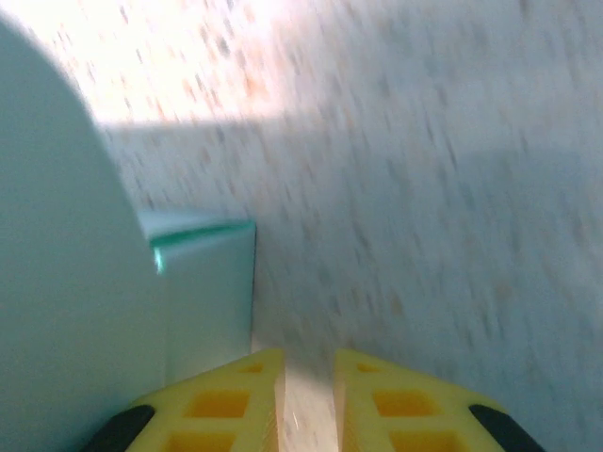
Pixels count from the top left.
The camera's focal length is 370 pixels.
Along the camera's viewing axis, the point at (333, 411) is 10.2 centimetres out.
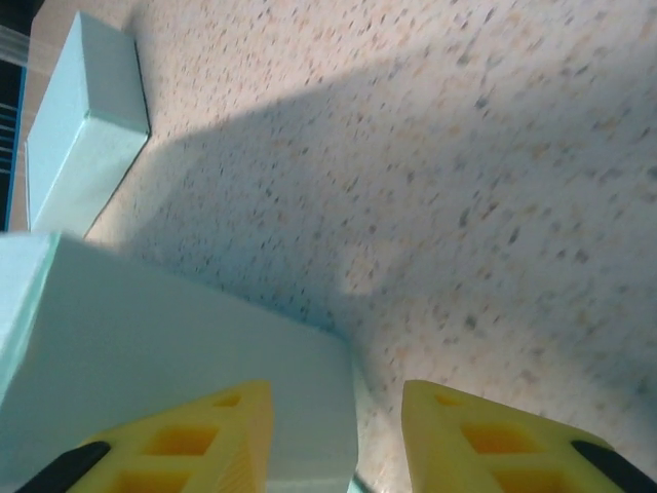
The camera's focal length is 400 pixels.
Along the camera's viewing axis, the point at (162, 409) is 8.6 centimetres out.
